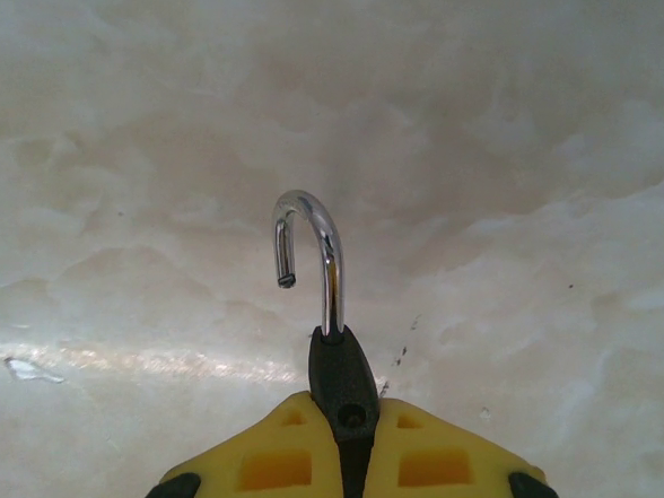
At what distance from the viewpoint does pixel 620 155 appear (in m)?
0.139

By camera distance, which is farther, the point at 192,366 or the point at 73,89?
the point at 192,366

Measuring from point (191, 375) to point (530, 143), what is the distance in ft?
0.425

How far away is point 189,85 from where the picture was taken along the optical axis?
121mm

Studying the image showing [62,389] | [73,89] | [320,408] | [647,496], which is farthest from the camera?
[647,496]

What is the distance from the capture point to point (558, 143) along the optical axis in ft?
0.447

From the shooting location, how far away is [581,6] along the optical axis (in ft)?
0.414

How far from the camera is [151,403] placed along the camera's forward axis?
0.475 ft

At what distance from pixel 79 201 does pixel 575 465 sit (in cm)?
20.0

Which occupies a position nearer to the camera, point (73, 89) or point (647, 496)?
point (73, 89)

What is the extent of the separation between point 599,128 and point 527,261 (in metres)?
0.046

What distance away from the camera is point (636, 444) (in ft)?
0.561

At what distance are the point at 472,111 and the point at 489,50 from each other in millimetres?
17

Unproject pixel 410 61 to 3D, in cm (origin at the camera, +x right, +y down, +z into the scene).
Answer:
(2.2, -5.3, 12.6)

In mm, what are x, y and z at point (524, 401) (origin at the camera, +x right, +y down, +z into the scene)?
(71, 56, 160)

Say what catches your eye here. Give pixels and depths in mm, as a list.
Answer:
- padlock [338,372]: 89 mm

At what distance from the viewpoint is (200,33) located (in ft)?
0.388

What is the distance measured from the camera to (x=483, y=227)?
0.141 metres
